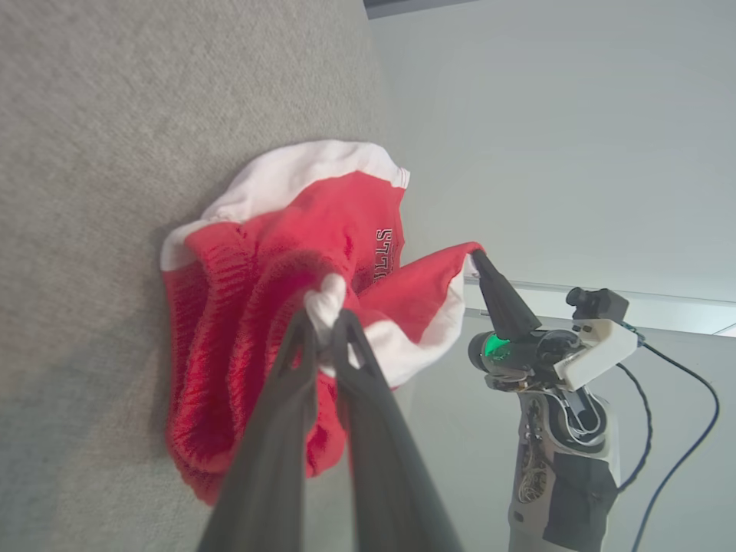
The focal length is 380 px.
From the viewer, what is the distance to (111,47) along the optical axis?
3.78 inches

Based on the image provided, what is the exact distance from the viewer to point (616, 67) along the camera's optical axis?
23.74 inches

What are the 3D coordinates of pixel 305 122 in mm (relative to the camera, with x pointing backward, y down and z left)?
(-210, -85, 35)

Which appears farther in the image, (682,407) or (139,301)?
(682,407)

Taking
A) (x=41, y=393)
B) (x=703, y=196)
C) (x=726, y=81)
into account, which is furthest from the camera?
(x=703, y=196)

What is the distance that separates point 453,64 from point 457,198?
14.40 inches

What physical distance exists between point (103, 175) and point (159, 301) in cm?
4.3

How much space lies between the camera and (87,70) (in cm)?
9.0

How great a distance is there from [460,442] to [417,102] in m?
0.72

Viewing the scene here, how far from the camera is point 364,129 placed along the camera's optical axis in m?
0.33

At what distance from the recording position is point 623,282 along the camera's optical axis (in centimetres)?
119.2

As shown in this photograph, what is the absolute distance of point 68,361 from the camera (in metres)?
0.09

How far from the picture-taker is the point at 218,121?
139 mm

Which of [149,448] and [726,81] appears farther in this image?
[726,81]

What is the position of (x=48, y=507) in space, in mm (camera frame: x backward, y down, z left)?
(-89, 63, 87)

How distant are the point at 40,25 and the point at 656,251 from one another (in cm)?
124.0

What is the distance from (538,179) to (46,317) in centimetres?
91.9

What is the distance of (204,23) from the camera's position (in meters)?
0.13

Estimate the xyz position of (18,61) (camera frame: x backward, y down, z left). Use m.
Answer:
(-0.075, -0.048, 0.077)

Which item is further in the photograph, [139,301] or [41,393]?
[139,301]

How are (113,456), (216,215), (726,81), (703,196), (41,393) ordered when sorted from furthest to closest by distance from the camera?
(703,196), (726,81), (216,215), (113,456), (41,393)

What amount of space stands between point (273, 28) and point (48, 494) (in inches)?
7.78

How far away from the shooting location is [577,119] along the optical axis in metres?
0.70
